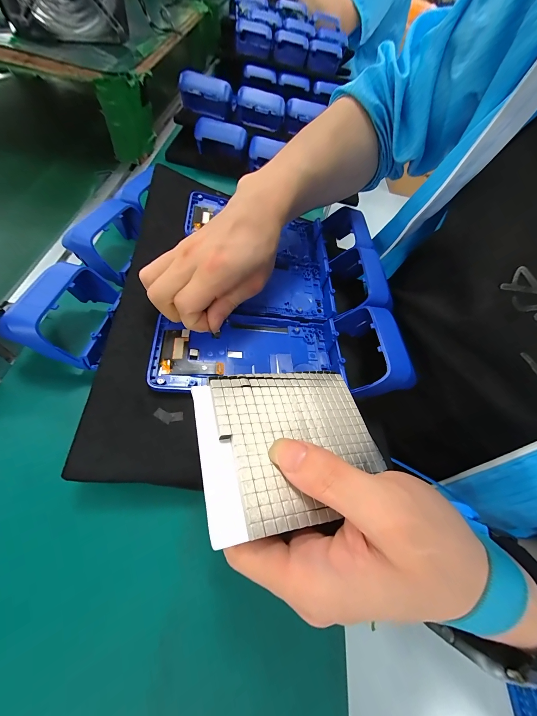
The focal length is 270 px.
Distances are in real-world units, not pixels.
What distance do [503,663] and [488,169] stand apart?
28.6 centimetres

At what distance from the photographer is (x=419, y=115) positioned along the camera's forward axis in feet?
0.829

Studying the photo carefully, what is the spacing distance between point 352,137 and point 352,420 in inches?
10.94

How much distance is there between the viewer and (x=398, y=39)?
88.0cm

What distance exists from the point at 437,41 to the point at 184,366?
1.111ft

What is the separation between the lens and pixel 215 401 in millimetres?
153

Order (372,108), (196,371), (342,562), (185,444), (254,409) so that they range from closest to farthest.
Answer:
(342,562) → (254,409) → (185,444) → (196,371) → (372,108)

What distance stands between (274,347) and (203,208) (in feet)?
0.656

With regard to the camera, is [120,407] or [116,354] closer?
[120,407]

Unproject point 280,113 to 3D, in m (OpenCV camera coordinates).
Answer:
(0.021, -0.420, 0.462)

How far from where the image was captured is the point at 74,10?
368 mm

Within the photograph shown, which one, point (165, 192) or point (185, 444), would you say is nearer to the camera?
point (185, 444)

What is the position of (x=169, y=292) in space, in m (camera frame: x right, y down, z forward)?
(-0.079, -0.052, 0.214)

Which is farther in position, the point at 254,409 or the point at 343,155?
the point at 343,155

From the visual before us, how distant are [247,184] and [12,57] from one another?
0.386 metres

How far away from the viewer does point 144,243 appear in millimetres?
285

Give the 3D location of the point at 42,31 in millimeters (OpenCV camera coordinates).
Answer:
(-301, -435, 359)

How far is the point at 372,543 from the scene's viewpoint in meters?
0.115

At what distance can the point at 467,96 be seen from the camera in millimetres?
220

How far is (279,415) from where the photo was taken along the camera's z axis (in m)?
0.163

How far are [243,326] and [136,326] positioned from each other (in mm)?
96

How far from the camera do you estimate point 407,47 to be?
0.255 metres

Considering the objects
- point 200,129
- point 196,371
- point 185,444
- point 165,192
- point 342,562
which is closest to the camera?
point 342,562
